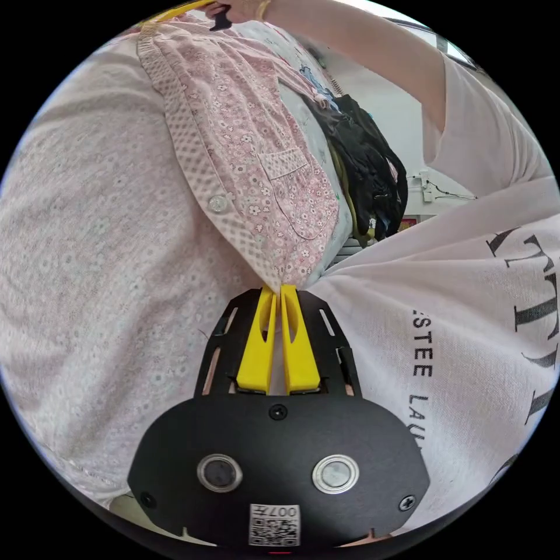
<question>depth check: the spot at pixel (331,147) beyond the spot at pixel (249,407)? Return a boolean.</question>
<answer>True</answer>
<question>What distance separates the spot at pixel (346,411) from the camera?</question>
<answer>Around 4.6 centimeters</answer>
<question>How far is the spot at pixel (220,380) from me, looking through this camera?</question>
<answer>Around 6.0 centimeters</answer>
<question>Please report the distance between the lens and the spot at pixel (242,422).</question>
<answer>Around 4.2 centimeters</answer>
<question>Please report the distance between the lens and the spot at pixel (306,412).</question>
<answer>Around 4.6 centimeters</answer>
<question>If you stretched a string from the spot at pixel (242,422) straight to the spot at pixel (306,412), how long would it be?</question>
<answer>Around 2.2 centimeters</answer>
<question>Camera distance of the spot at pixel (215,413)?</question>
<answer>Around 4.3 centimeters</answer>
<question>Checking: how far is the spot at pixel (249,407) from the spot at pixel (215,413)?</question>
<answer>Around 1.2 centimeters</answer>
